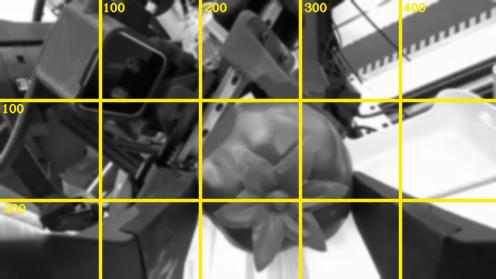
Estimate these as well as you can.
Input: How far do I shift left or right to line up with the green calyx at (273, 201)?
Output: Left 0.3 centimetres.
